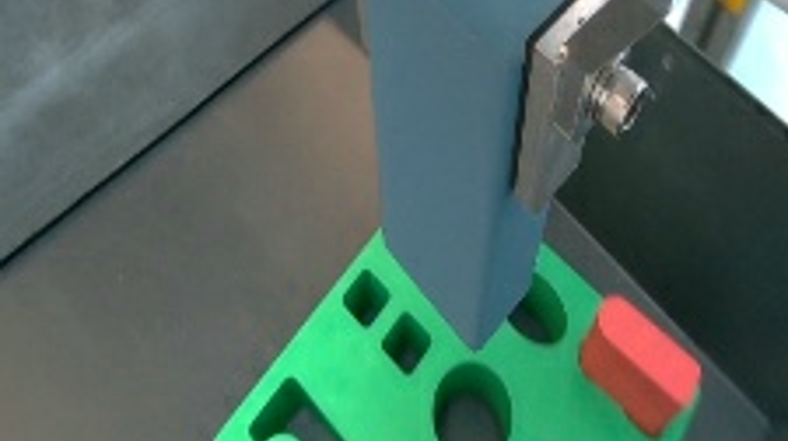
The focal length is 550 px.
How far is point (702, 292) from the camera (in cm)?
41.3
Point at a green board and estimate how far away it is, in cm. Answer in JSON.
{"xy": [376, 358], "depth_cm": 37.2}
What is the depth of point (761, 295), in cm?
38.2
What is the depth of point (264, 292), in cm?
44.4
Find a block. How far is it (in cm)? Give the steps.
Location: (628, 355)
Endpoints: (609, 393), (664, 334)
Size in the image = √((664 − 609)² + (393 − 334)²) = 81 px
True size ≈ 4.9 cm
Distance from the camera = focal length × true size ÷ size in the image = 550 × 4.9 ÷ 81 = 33.3 cm
